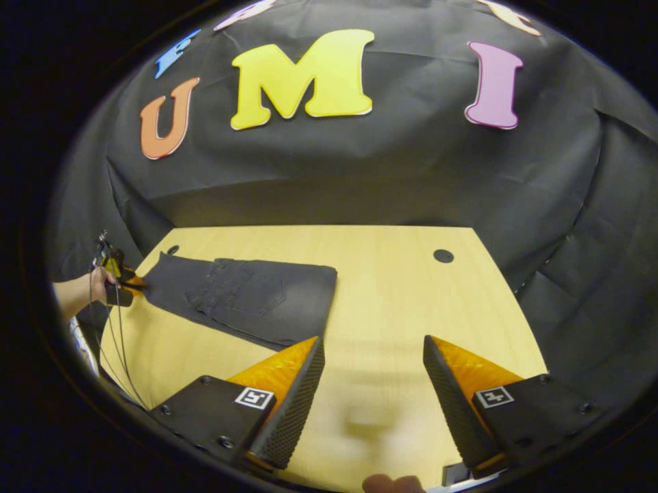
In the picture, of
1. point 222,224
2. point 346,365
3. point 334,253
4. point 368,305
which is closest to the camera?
point 346,365

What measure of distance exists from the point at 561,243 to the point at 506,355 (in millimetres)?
573

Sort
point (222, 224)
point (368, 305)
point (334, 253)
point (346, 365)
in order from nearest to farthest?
point (346, 365) < point (368, 305) < point (334, 253) < point (222, 224)

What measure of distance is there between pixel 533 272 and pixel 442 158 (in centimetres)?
66.4

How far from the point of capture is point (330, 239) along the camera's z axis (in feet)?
1.974

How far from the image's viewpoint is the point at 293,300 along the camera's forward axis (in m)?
0.407

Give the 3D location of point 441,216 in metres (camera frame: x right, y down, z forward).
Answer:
(0.306, -0.098, 0.541)

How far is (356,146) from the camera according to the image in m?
0.452

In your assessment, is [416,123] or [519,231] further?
[519,231]

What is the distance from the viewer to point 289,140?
0.471m

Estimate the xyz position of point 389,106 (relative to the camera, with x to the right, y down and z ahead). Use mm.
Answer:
(110, -345, 370)

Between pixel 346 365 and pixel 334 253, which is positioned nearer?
pixel 346 365

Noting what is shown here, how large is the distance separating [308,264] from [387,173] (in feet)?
0.997

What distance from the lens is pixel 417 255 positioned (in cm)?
51.4

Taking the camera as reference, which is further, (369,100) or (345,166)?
(345,166)

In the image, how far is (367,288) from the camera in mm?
448

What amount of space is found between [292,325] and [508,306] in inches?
17.63

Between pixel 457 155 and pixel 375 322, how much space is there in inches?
17.94

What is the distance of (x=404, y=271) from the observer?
471mm

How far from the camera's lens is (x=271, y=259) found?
56.4 cm

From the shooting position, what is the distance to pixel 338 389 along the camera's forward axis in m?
0.278

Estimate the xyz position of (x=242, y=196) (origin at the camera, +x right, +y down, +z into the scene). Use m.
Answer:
(-0.262, -0.165, 0.609)

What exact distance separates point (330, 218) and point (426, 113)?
40.6 cm
